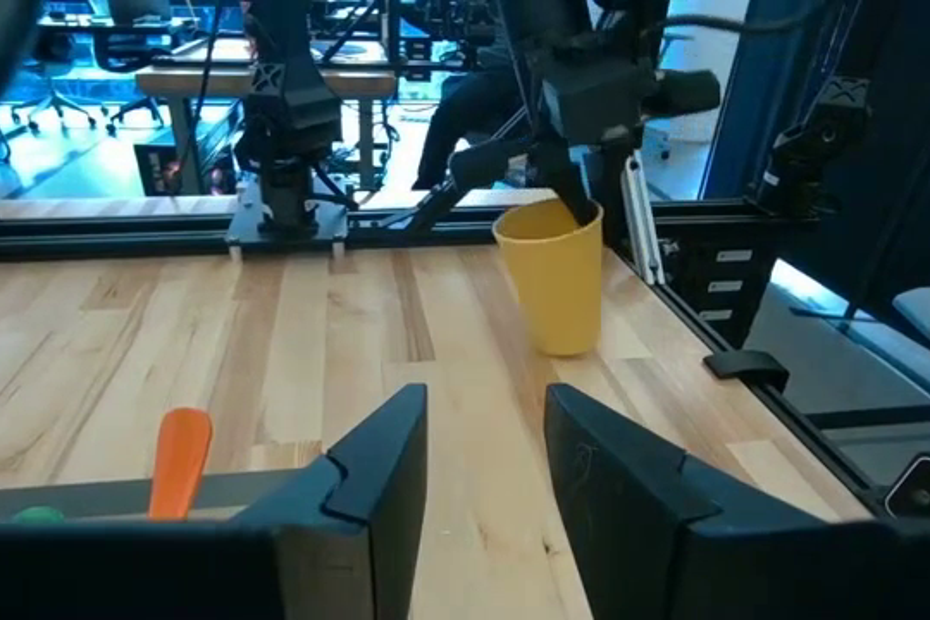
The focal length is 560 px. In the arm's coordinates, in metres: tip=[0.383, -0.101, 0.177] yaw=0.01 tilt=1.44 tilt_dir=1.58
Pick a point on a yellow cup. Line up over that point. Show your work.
Yellow cup: pixel (555, 274)
Spot straight below the gripper: below the picture
Error right in the picture ~ 0.071 m
Error up in the picture ~ 0.283 m
Picture right, in the arm's axes = (cos(yaw), sin(yaw)) = (cos(0.01), sin(0.01)) = (1.000, 0.010)
Picture up, in the arm's axes = (-sin(yaw), cos(yaw)) = (-0.010, 1.000)
Move = error right * picture right + error up * picture up = 0.071 * (1.000, 0.010) + 0.283 * (-0.010, 1.000) = (0.068, 0.284) m
Goal = tip + move = (0.383, -0.101) + (0.068, 0.284) = (0.451, 0.183) m
Length of the move = sqrt(0.068**2 + 0.284**2) = 0.292 m
Lined up before moving (within 0.02 m)? 0.292 >= 0.02, so no
